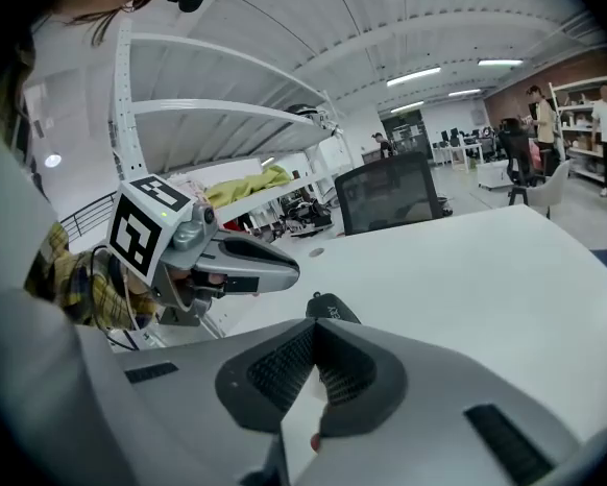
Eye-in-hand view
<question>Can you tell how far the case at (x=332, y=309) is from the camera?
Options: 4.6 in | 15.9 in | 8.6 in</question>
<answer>8.6 in</answer>
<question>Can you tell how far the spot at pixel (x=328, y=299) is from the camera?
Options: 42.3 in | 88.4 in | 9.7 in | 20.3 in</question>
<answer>9.7 in</answer>
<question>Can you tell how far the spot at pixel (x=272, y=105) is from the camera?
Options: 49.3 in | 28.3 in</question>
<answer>49.3 in</answer>
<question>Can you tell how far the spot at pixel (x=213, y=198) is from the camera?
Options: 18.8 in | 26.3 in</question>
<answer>26.3 in</answer>
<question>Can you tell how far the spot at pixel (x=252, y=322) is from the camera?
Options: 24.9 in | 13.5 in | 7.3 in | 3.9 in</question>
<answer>13.5 in</answer>
